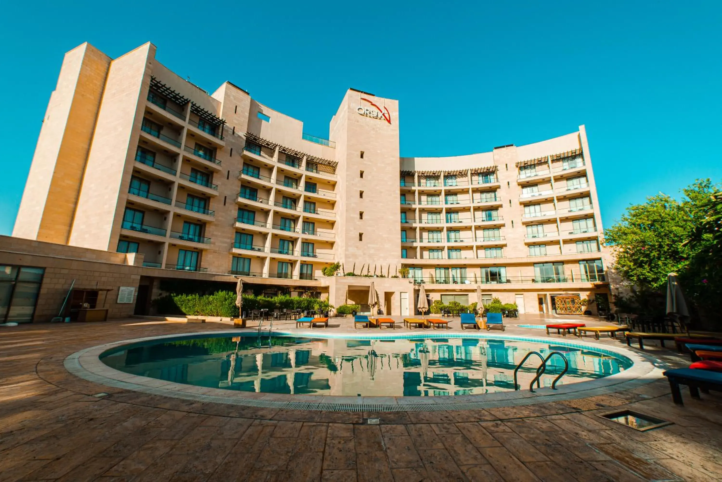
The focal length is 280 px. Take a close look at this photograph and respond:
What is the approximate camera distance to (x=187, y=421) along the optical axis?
12.5 feet

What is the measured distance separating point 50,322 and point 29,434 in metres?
16.7

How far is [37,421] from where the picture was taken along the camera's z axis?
3.67m

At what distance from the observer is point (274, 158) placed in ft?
104

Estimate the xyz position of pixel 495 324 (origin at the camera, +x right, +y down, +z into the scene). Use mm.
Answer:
(7958, 4934, 16562)

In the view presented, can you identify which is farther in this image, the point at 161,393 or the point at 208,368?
the point at 208,368

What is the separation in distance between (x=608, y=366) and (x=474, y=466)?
29.2ft

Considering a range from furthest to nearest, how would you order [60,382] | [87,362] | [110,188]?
[110,188] → [87,362] → [60,382]

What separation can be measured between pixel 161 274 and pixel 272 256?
998cm

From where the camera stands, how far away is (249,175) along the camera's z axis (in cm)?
3067

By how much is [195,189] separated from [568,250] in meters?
40.4

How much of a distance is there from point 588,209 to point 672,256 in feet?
46.6

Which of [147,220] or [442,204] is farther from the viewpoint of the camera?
[442,204]

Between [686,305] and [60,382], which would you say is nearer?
[60,382]

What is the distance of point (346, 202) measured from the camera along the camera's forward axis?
3067cm

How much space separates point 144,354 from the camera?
943cm

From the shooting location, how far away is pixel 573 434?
11.6ft

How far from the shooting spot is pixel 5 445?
3070 millimetres

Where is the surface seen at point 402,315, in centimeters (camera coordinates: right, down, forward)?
(400, 717, 2719)

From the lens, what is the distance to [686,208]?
19641 millimetres

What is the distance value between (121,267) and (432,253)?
32078 millimetres

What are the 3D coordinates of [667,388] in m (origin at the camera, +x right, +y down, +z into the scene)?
(5.97, 2.86, 5.46)

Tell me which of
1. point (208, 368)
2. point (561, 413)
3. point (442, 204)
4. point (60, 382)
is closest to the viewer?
point (561, 413)
